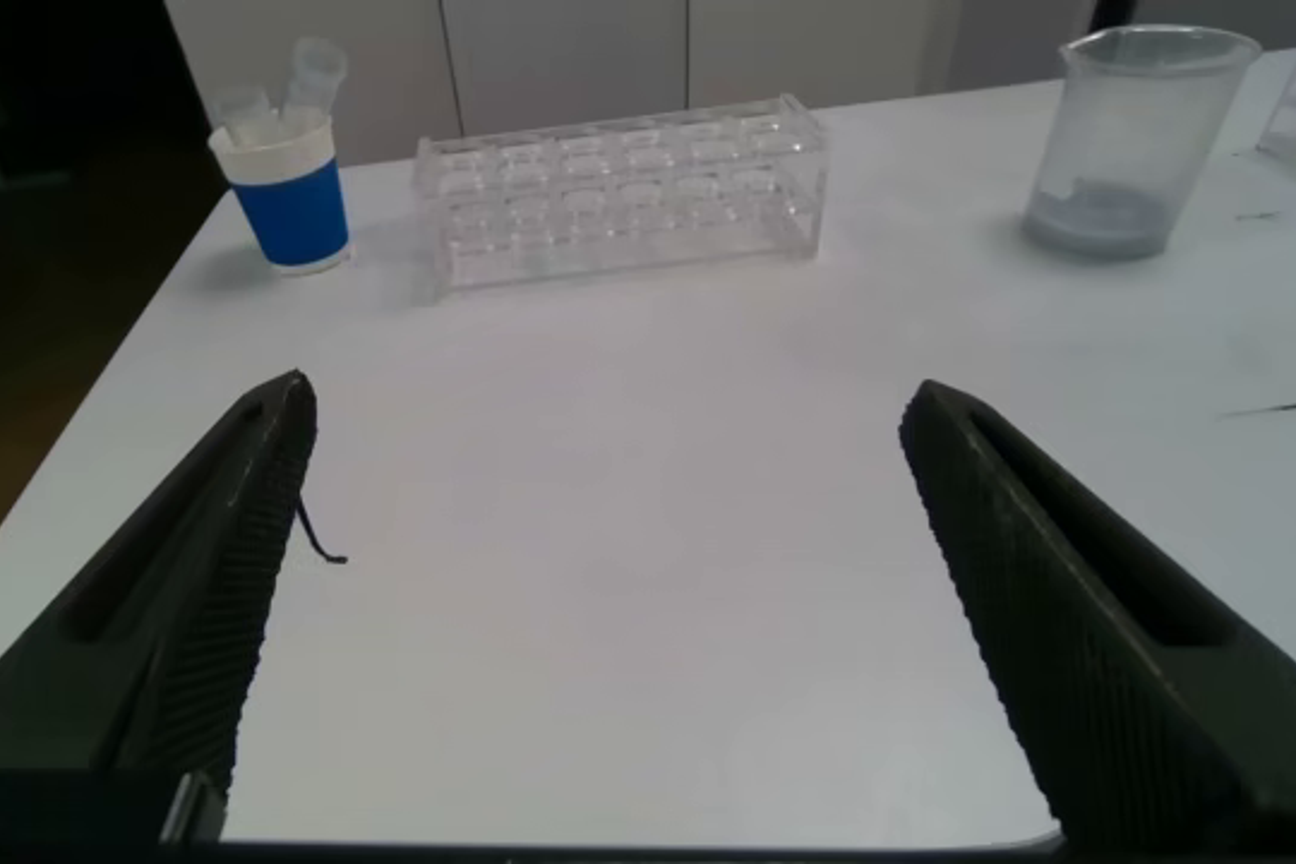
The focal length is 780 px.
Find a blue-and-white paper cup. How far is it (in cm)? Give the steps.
Position in the image: (279, 176)
Opposite edges: (271, 144), (292, 274)
Size in the image = √((292 - 271)² + (274 - 144)²) = 132 px
Real size ≈ 8.6 cm
Distance from the camera = focal length · real size / size in the image = 780 · 8.6 / 132 = 50.8 cm
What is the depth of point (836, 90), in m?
1.153
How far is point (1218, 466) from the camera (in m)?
0.314
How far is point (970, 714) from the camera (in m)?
0.249
